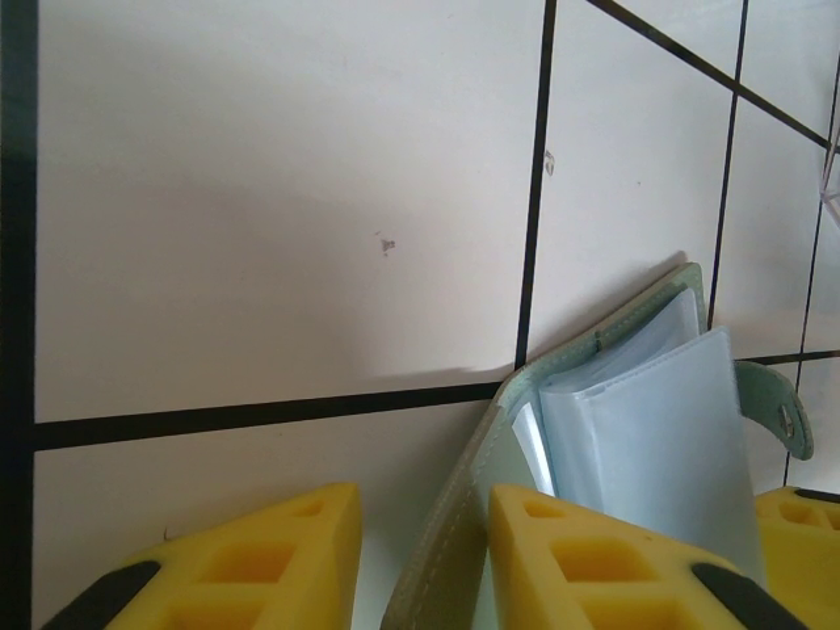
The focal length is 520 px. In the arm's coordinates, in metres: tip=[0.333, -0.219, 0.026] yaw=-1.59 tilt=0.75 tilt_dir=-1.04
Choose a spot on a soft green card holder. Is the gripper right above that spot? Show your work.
Soft green card holder: pixel (444, 584)
Spot straight below the gripper: (425, 507)
Gap right in the picture ≈ -0.006 m (measured in the arm's xy plane; from this camera angle, the point appears right of the landing spot)
Gap up in the picture ≈ -0.007 m
Picture right, in the arm's axes = (cos(yaw), sin(yaw)) = (cos(-1.59), sin(-1.59)) = (-0.019, -1.000)
Picture up, in the arm's axes = (-sin(yaw), cos(yaw)) = (1.000, -0.019)
Move = gap right × picture right + gap up × picture up = -0.006 × (-0.019, -1.000) + (-0.007) × (1.000, -0.019) = (-0.007, 0.006) m
Goal = tip + move = (0.333, -0.219) + (-0.007, 0.006) = (0.326, -0.213) m
Distance to move = √((-0.007)² + 0.006²) = 0.009 m
Lined up (within 0.02 m)? 0.009 < 0.02, so yes
